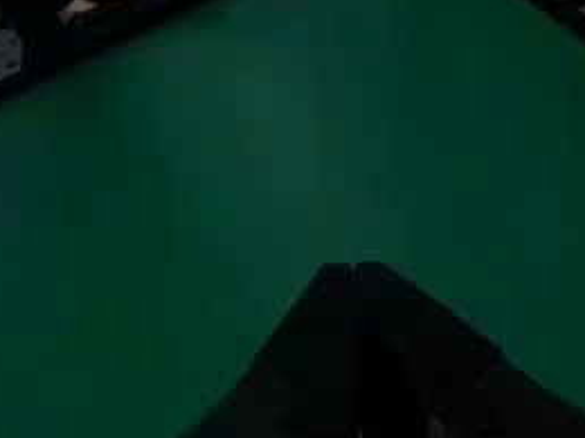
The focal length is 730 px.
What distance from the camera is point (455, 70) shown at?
0.49 metres

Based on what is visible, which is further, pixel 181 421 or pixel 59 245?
pixel 59 245

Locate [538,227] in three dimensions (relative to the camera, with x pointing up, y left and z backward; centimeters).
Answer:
(-0.4, -12.5, -37.6)

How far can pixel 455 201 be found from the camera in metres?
0.41

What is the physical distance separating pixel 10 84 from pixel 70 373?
1.231 ft

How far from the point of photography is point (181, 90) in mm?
589

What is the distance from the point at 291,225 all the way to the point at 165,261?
8.2 centimetres

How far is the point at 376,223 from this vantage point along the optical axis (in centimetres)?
41.4

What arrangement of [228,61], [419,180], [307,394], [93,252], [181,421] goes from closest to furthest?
1. [307,394]
2. [181,421]
3. [419,180]
4. [93,252]
5. [228,61]

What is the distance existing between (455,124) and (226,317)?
0.18 m

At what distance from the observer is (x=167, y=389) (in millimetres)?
383

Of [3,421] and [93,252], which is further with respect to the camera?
[93,252]

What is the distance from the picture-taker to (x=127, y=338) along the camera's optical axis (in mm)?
417

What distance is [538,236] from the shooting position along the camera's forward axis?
1.218 ft

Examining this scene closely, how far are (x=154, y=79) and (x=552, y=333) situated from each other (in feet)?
1.33

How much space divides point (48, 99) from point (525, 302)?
1.566ft

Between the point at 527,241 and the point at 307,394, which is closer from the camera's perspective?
the point at 307,394

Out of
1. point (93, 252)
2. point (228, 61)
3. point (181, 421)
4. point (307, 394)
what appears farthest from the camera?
point (228, 61)

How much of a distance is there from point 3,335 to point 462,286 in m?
0.28

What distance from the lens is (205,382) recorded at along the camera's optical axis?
377 mm

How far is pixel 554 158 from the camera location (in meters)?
0.40

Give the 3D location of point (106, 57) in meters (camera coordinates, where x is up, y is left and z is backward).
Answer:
(0.153, 0.176, -0.678)

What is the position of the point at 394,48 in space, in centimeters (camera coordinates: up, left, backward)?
(12.6, -7.5, -53.0)
